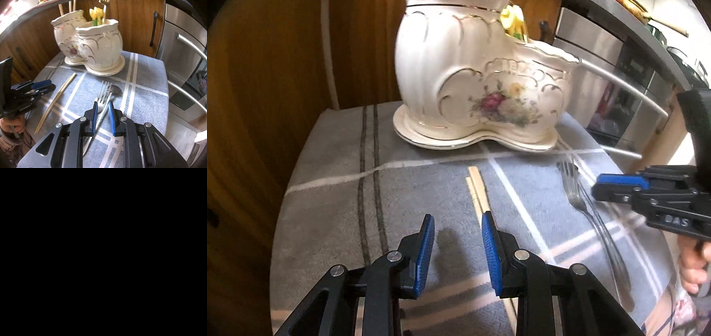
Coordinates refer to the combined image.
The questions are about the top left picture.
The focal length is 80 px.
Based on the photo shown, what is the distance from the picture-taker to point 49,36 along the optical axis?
0.962ft

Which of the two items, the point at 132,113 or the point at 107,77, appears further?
the point at 107,77

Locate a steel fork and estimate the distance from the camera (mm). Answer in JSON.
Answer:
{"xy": [103, 89], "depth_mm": 172}

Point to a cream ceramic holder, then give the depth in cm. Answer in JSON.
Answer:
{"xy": [98, 42], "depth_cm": 11.4}

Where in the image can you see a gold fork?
[104, 7]

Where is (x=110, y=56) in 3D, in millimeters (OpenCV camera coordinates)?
(14, -51, 136)

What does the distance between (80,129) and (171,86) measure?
0.400 meters

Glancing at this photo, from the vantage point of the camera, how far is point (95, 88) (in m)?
0.176

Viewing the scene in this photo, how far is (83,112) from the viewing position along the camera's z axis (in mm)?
147

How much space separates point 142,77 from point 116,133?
0.154 m

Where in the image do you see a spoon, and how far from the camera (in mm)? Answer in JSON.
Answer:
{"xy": [115, 89], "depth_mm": 164}

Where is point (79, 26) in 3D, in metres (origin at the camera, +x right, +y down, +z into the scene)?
(-0.048, -0.120, 0.126)

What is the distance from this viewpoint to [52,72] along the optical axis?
234mm

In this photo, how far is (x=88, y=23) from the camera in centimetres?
13.5

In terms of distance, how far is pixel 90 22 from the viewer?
13.7 centimetres

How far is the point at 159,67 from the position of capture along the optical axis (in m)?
0.187

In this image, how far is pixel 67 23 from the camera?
116 mm

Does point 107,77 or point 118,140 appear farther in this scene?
point 107,77

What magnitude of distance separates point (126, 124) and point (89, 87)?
12.7 cm

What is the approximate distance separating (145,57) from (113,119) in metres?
0.217

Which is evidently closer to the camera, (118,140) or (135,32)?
(118,140)
